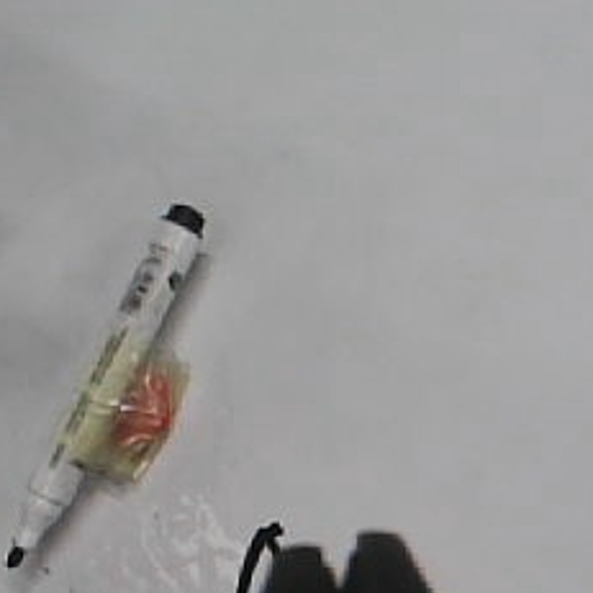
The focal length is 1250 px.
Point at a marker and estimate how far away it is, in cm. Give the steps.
Location: (88, 424)
Edge pixels: (17, 565), (193, 209)
Apparent size = √((193 − 17)² + (565 − 209)²) = 397 px
Real size ≈ 13.2 cm
Depth = focal length × real size ÷ apparent size = 1250 × 13.2 ÷ 397 = 41.6 cm
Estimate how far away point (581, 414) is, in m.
0.376
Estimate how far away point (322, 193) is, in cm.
44.1
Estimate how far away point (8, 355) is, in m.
0.468
